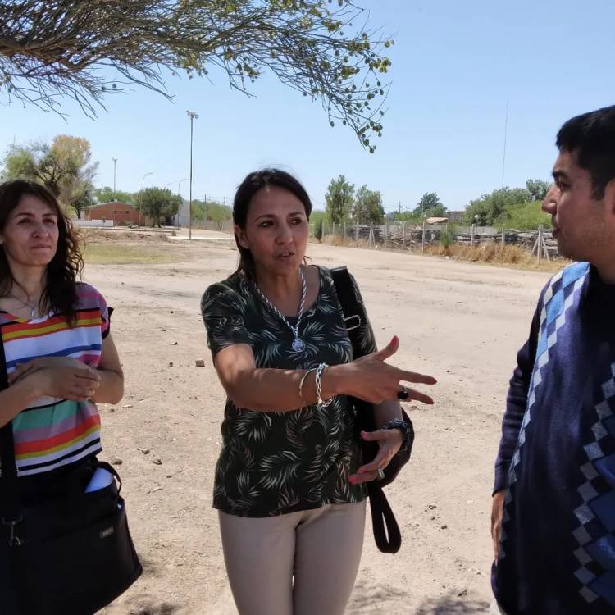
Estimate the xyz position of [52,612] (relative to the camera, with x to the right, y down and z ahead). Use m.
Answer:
(-0.74, 0.88, 1.87)

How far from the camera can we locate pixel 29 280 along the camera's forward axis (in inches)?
88.5

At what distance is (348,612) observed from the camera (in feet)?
10.2

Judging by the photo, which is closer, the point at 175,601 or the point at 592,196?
the point at 592,196

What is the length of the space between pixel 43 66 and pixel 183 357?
432 cm

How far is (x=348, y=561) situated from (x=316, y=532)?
142 mm

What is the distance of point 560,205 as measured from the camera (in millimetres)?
1649

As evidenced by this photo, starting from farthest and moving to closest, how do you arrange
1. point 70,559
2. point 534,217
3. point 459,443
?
point 534,217 > point 459,443 > point 70,559

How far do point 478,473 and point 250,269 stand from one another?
3174 mm

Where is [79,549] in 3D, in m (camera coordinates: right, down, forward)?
(-0.68, 0.73, 1.94)

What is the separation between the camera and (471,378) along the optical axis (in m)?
7.40

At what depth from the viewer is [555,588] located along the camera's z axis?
1565 mm

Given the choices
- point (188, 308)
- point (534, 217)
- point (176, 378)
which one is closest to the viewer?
point (176, 378)

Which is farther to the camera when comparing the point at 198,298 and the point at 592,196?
the point at 198,298

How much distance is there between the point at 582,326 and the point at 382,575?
234 cm

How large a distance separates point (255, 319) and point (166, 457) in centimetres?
318

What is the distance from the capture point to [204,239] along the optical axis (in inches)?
1752

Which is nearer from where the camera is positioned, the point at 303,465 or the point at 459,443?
the point at 303,465

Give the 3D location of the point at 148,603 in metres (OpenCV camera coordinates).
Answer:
(-0.78, 1.44, 3.14)

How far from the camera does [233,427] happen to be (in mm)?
2047

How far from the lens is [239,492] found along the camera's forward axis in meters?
2.01

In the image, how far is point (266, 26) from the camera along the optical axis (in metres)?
3.97

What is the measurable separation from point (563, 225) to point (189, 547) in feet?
9.49
